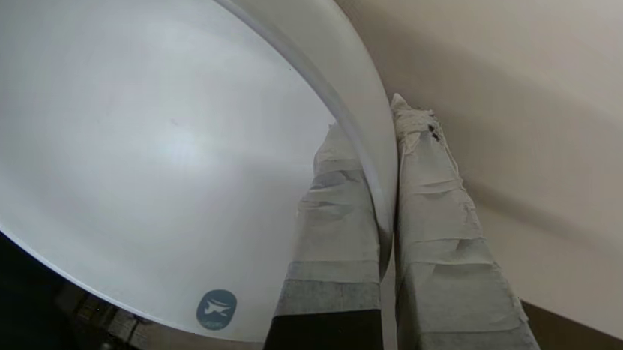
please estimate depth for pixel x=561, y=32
That's 16.5 centimeters.
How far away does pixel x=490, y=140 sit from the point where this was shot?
Estimated at 19.3 centimeters.
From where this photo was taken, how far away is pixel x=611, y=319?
It's roughly 23.5 centimeters from the lens.
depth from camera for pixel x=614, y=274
22.0 centimeters, roughly.
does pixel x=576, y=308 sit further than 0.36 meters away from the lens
No
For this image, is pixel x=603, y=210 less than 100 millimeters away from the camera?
No
